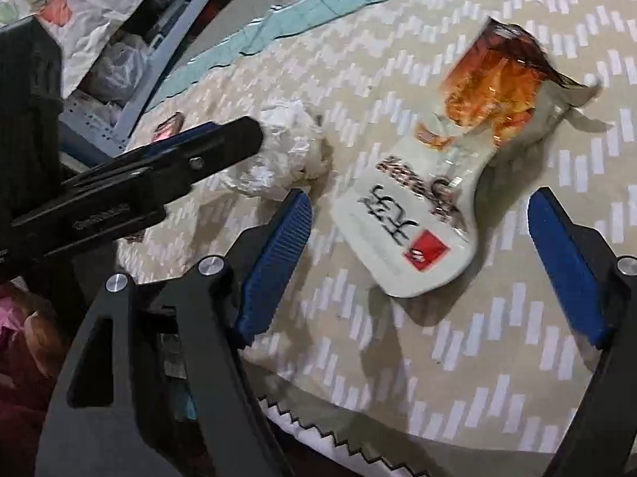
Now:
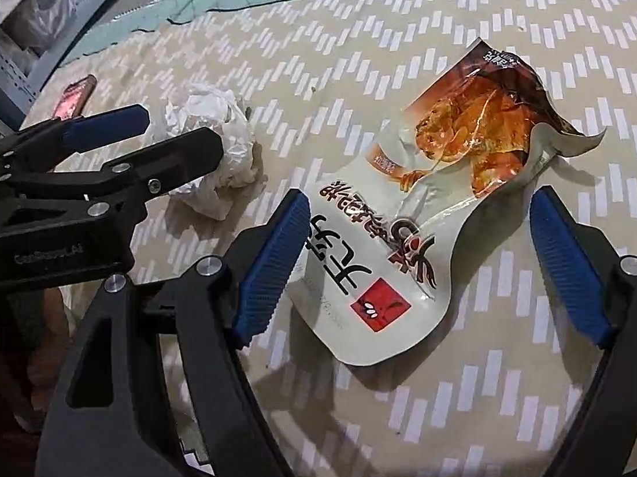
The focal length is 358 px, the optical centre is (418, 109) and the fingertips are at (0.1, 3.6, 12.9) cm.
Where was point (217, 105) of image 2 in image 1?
[285, 114]
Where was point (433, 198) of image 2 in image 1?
[463, 158]
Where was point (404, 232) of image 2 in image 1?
[441, 188]
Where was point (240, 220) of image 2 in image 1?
[318, 201]
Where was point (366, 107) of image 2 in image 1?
[412, 93]
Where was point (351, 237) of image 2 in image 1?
[401, 199]
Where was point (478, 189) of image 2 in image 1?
[500, 146]
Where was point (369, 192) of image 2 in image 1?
[414, 160]
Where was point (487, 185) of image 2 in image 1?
[504, 140]
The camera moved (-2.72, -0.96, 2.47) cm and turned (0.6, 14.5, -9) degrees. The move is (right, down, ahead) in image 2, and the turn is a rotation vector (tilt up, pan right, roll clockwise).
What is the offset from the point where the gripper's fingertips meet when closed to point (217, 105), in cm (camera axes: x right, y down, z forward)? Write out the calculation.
Match in image 1: (285, 114)
Lens distortion: too large to triangulate
Estimated depth ~ 14.6 cm
Right of the camera ~ -9.2 cm
Down from the camera ~ -0.2 cm
From the fingertips = (right, down, depth) - fingertips = (-9.2, -0.2, 14.6) - (0.1, 3.6, 12.9) = (-9.3, -3.8, 1.7) cm
Is that point where the fingertips would close? no
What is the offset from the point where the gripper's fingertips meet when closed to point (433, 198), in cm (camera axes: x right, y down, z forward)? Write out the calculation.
Match in image 1: (463, 158)
Lens distortion: small
Without the rotation = (463, 158) rotated by (-0.6, -14.5, 9) degrees = (364, 161)
Disparity in x = 364 - 433 = -69 px
Pixels from centre = 364 - 418 = -54 px
Depth = (focal length * move right - pixels from centre * move ahead) / disparity = (358 * (-2.72) - (-54) * 2.47) / (-69) = (-973.76 - (-133.38)) / (-69) = -840.38 / (-69) = 12.2 cm
Right of the camera = (x - centre x) * depth / focal length = (433 - 418) * 12.2 / 358 = 0.5 cm
Down from the camera = (y - centre y) * depth / focal length = (198 - 109) * 12.2 / 358 = 3.0 cm
From the fingertips = (right, down, depth) - fingertips = (0.5, 3.0, 12.2) - (0.1, 3.6, 12.9) = (0.4, -0.6, -0.7) cm
Is that point where the fingertips would close? yes
